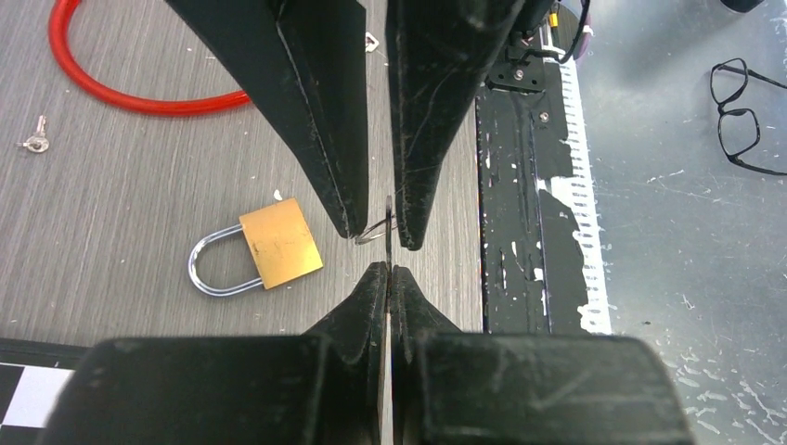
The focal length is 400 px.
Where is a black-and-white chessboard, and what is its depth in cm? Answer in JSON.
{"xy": [36, 363], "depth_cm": 26.8}
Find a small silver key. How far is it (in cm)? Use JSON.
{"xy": [36, 144], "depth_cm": 32.6}
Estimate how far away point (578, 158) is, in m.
0.437
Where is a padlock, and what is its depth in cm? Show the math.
Pixel: (282, 247)
Opposite edges: (238, 224), (262, 286)
Apparent span = sqrt((262 - 238)**2 + (286 - 224)**2) = 66 px
Physical span ~ 5.6 cm
Distance = focal length * physical span / apparent span = 400 * 5.6 / 66 = 33.9 cm
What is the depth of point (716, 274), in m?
0.427
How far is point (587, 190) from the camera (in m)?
0.426
